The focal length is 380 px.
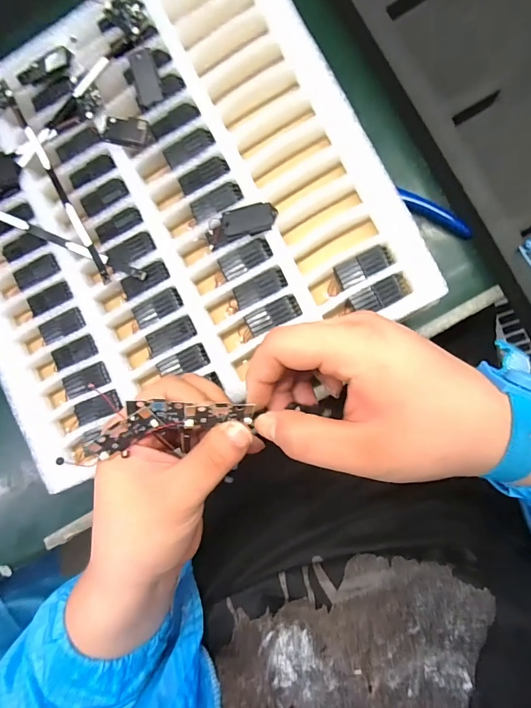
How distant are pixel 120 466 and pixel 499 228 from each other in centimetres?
33.8

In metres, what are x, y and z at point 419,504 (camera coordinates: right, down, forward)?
(0.122, 0.119, 0.305)

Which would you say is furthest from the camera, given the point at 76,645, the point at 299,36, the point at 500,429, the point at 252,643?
the point at 299,36

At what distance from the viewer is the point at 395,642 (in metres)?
0.215

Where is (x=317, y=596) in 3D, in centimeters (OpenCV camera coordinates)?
(3.5, 16.4, 26.1)

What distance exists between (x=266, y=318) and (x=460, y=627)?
0.220 metres

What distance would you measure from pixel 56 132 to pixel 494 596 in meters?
0.441

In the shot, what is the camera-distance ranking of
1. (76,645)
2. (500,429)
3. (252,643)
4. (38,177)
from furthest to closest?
(38,177)
(252,643)
(76,645)
(500,429)

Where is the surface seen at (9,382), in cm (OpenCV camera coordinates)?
(-21.1, 2.3, 31.7)

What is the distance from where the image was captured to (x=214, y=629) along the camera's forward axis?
0.898ft

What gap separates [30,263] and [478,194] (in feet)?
1.238

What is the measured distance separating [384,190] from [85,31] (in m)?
0.277

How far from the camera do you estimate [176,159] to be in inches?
12.07

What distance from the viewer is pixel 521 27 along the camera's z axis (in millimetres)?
337

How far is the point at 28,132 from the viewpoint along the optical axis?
0.312m

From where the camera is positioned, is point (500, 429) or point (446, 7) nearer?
point (500, 429)

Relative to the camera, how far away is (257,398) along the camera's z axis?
8.36 inches

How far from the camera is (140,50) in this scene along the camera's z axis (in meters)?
0.298

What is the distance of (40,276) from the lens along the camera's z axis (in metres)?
0.314

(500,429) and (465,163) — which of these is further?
(465,163)

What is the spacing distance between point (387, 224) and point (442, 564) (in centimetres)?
23.0

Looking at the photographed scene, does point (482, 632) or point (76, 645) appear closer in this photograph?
point (482, 632)

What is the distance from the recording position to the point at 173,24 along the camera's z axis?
306 millimetres
